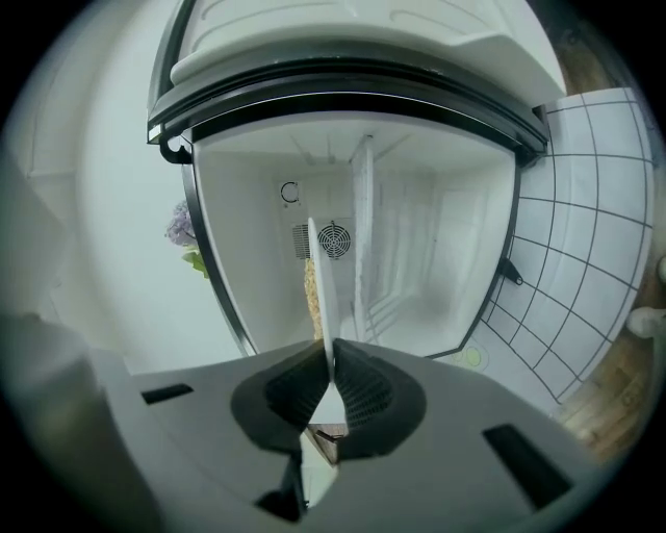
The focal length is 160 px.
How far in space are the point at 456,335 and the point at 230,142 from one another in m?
0.484

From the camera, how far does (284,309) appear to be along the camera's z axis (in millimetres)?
357

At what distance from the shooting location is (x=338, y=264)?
1.295ft

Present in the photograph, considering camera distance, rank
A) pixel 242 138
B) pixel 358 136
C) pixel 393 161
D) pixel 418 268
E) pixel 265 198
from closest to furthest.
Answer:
1. pixel 242 138
2. pixel 358 136
3. pixel 393 161
4. pixel 265 198
5. pixel 418 268

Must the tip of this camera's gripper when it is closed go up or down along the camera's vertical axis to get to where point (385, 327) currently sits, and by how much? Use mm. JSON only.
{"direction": "down", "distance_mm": 93}

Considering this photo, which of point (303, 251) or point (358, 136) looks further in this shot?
point (303, 251)

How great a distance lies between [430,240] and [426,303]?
16.8 cm

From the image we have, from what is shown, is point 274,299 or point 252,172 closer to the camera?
point 252,172

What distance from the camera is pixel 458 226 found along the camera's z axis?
0.260 metres

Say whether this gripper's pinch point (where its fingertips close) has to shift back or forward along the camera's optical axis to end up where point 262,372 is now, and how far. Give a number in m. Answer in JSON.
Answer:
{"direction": "back", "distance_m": 0.045}

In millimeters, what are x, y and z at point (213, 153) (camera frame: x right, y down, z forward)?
(-134, -125, 129)

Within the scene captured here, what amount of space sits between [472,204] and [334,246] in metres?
0.295

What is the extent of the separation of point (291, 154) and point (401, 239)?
30.4 cm

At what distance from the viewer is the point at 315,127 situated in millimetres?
123

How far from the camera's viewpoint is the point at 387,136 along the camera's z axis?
0.471 ft

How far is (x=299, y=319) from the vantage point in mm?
374

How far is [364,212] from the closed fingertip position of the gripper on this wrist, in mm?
161

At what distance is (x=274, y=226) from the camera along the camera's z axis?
1.088ft

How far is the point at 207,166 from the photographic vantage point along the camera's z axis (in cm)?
13.1

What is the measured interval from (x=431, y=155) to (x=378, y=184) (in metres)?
0.139

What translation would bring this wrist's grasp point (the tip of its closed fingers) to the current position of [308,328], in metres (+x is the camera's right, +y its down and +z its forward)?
(-0.051, 0.095, 0.240)

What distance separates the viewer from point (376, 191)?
32.6 cm

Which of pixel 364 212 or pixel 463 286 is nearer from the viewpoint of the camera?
pixel 364 212

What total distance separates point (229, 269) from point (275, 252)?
0.502 ft

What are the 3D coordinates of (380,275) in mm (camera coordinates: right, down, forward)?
(126, 29, 413)

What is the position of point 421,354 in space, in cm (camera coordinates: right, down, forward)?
(17.8, 18.2, 26.8)

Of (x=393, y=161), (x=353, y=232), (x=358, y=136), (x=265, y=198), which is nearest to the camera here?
(x=358, y=136)
